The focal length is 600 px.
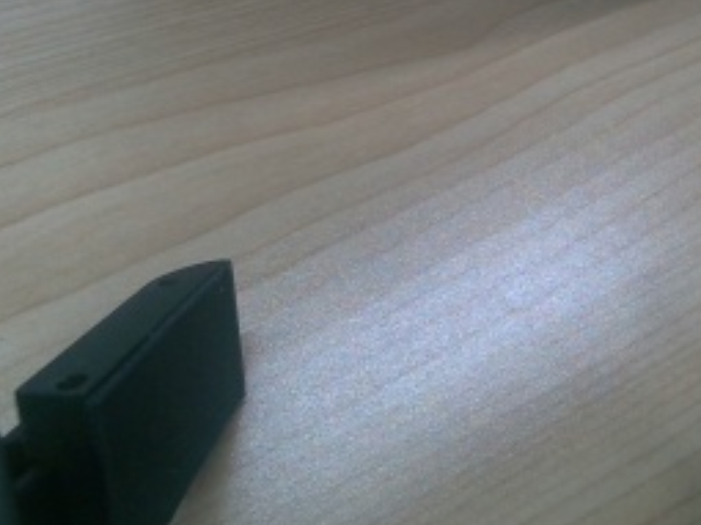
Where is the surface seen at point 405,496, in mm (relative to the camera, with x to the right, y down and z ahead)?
(11, 46, 118)

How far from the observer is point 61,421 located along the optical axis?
6.7cm

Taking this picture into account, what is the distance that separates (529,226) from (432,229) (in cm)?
2.5

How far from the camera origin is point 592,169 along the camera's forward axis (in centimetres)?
16.0

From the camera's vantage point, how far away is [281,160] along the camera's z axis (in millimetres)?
162

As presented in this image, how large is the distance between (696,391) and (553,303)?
0.038 meters

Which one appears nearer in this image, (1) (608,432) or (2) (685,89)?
(1) (608,432)

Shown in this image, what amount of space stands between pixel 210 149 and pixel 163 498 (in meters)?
0.104

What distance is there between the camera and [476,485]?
11.8cm

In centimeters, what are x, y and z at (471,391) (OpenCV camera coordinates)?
(2.6, 2.8, 12.8)

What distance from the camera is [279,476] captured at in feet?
0.396

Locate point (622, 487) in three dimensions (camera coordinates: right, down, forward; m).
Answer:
(0.056, 0.047, 0.116)

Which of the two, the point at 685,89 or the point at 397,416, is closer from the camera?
the point at 397,416

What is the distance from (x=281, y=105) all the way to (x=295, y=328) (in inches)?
2.71

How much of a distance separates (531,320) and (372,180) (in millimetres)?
55

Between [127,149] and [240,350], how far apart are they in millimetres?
85

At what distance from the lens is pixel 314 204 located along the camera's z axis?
0.154 m

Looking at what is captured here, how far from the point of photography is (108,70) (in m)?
0.180

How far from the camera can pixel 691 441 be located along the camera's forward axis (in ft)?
0.396

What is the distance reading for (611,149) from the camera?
0.164m
